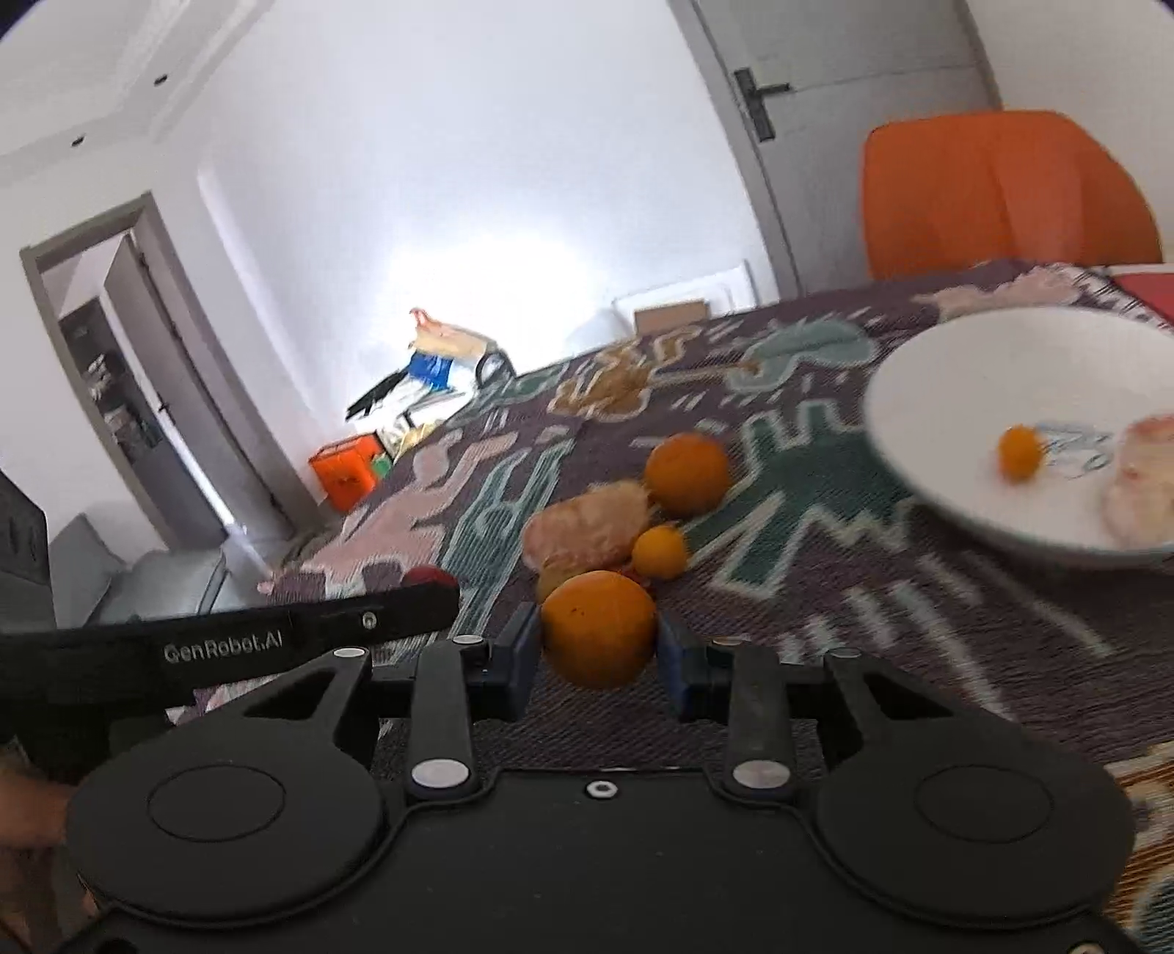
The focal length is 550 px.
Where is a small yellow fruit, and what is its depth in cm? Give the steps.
Pixel: (662, 551)
Edges: (632, 552), (687, 552)
Apparent size = 687 - 632 = 55 px
True size ≈ 2.4 cm
Depth = focal length · true size / apparent size = 550 · 2.4 / 55 = 24.0 cm
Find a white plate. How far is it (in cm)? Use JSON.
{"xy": [931, 439], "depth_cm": 22.0}
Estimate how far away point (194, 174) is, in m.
1.83
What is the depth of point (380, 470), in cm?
232.6
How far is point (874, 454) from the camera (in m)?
0.25
